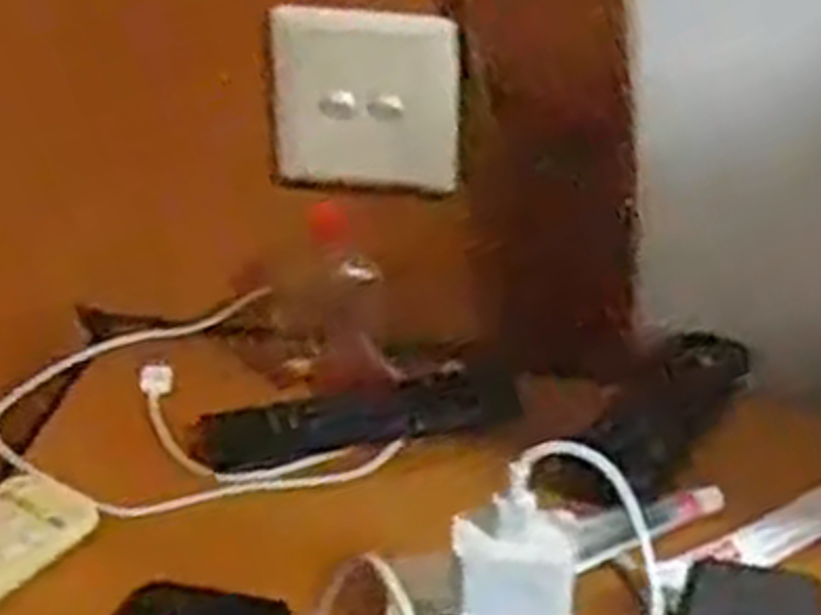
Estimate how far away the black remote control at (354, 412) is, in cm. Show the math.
Edge pixels: (190, 447), (518, 389)
Real size across the view ≈ 16.3 cm
Apparent size = √((518 - 190)² + (447 - 389)²) = 333 px
Focal length ≈ 1530 px
Depth = focal length × real size / apparent size = 1530 × 16.3 / 333 = 74.9 cm
